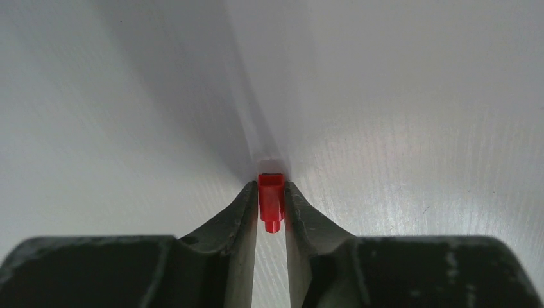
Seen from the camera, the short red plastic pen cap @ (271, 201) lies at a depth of 0.147 meters.
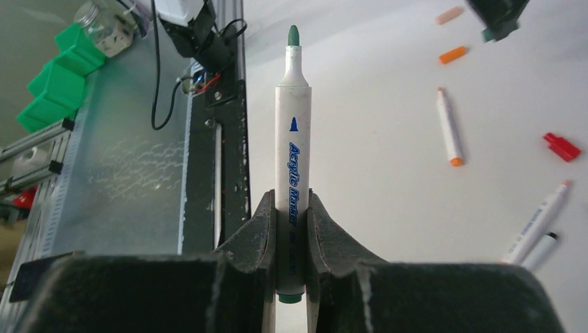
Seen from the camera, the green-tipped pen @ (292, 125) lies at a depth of 0.105 meters.
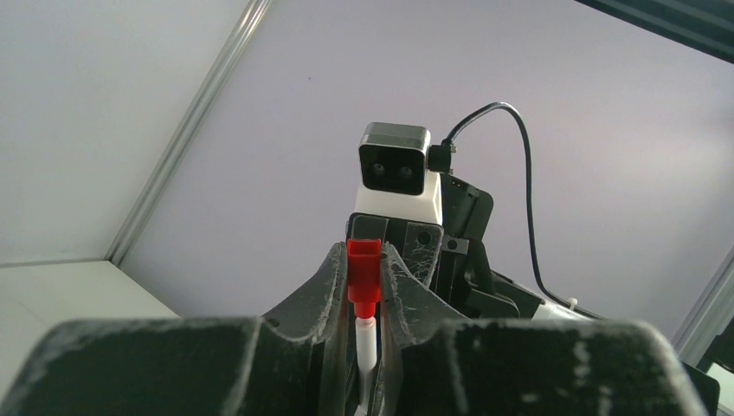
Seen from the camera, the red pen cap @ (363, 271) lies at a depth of 0.129 meters.
